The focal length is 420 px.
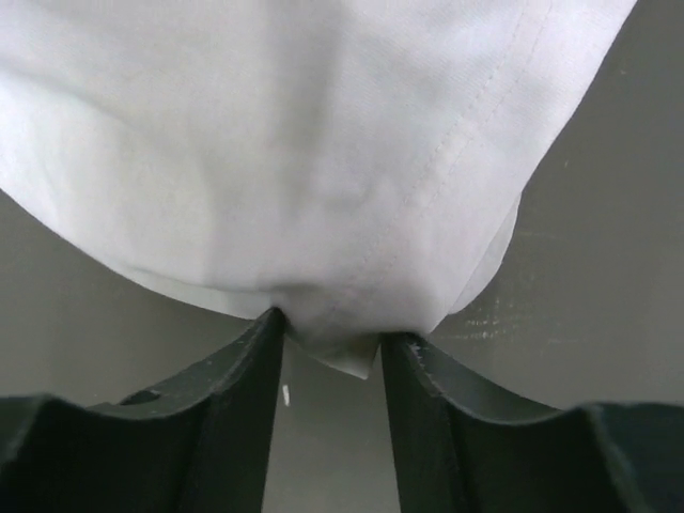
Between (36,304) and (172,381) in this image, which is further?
(36,304)

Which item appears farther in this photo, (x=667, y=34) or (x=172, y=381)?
(x=667, y=34)

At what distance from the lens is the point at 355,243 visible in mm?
121

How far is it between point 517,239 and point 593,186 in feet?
0.106

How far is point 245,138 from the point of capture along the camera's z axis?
122mm

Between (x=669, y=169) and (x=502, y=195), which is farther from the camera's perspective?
(x=669, y=169)

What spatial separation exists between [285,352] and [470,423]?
0.360ft

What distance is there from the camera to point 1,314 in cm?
15.5

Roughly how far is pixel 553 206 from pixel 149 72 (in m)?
0.138

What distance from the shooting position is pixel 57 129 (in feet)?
0.423

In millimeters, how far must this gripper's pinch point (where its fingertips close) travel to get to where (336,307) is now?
25

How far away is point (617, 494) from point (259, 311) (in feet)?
0.385

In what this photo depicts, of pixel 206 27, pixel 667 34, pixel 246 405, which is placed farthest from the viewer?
pixel 667 34

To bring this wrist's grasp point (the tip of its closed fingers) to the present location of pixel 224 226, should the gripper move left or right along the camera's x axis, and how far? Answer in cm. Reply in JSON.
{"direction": "left", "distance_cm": 3.2}

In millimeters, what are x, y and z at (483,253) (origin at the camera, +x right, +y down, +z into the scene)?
(44, -2, 129)

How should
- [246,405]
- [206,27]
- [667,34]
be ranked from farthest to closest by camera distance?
[667,34]
[206,27]
[246,405]

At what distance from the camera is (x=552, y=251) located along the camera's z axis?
0.149m

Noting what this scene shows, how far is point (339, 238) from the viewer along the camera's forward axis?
4.81 inches

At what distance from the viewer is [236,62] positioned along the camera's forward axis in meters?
0.118

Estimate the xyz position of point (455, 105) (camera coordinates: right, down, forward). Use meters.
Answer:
(0.031, -0.042, 0.113)

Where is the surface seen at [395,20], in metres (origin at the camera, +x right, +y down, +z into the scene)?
(0.014, -0.063, 0.109)

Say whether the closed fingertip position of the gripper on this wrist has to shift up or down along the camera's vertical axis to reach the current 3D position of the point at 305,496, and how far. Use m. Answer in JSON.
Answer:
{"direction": "down", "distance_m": 0.071}

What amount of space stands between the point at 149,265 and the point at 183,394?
0.239ft

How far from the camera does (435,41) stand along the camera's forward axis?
109 mm

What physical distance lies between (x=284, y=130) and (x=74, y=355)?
0.385 ft

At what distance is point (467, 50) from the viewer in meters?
0.110

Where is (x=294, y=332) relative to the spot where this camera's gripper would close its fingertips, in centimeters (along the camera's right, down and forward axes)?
(-1.2, 0.3, -1.4)
